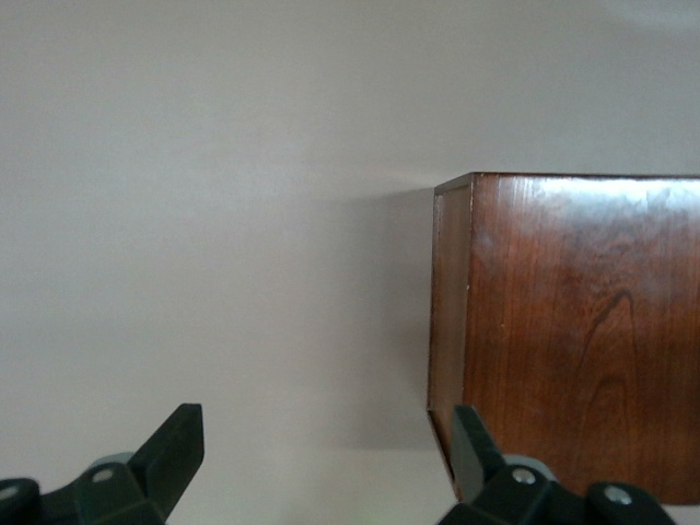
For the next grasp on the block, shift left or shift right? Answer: right
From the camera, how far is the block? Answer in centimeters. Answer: 42
